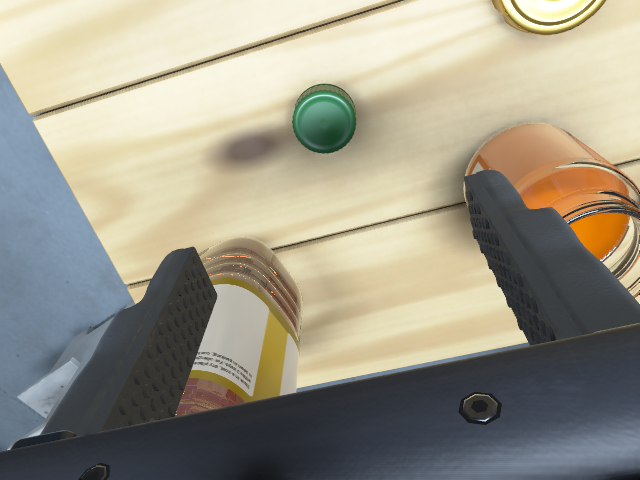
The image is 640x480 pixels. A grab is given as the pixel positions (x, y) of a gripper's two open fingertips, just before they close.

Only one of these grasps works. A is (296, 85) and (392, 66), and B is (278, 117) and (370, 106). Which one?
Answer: B

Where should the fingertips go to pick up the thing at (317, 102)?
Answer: [[276, 112], [373, 120]]

